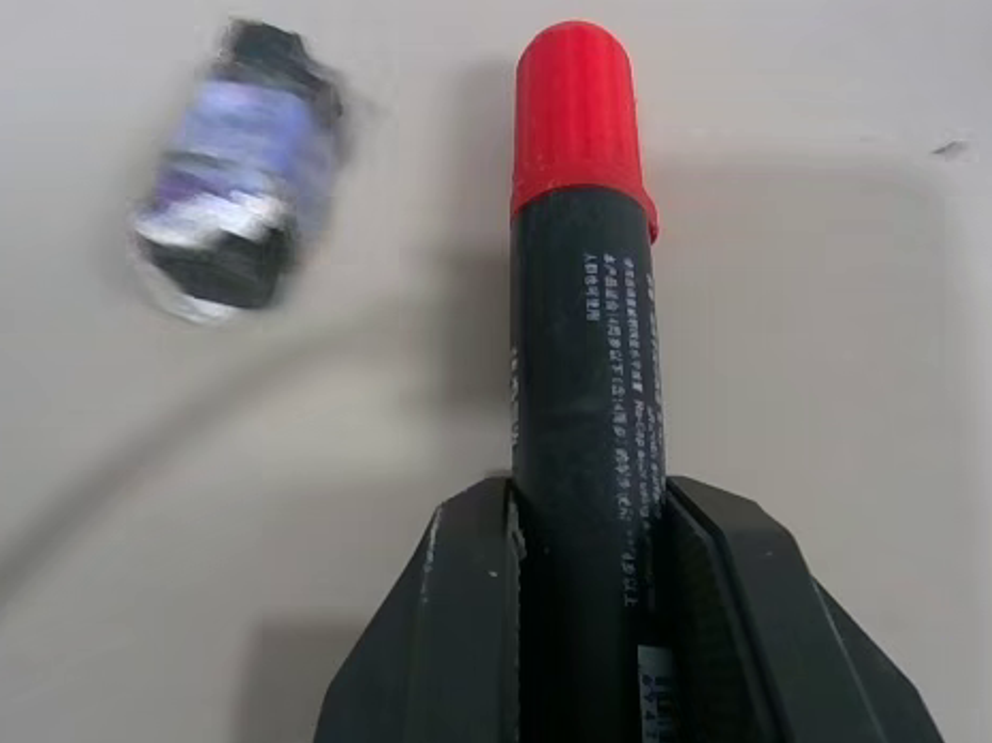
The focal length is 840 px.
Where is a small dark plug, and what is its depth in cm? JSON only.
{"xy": [240, 167], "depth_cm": 10.6}
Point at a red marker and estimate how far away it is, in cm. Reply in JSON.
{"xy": [579, 351], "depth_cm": 9.5}
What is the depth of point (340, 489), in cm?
10.6
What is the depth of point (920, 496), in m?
0.11
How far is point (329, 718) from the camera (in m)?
0.06
